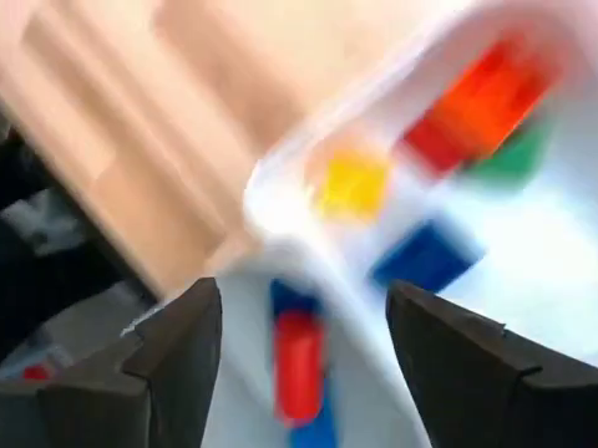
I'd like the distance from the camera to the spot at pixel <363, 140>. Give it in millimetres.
232 millimetres
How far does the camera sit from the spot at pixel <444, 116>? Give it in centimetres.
18.5 centimetres
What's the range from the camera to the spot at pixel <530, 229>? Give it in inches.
8.9 inches
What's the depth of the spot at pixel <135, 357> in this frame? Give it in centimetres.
6.3 centimetres
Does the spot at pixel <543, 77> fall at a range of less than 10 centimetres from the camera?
no
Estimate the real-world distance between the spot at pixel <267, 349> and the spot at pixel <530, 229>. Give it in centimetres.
18.6 centimetres
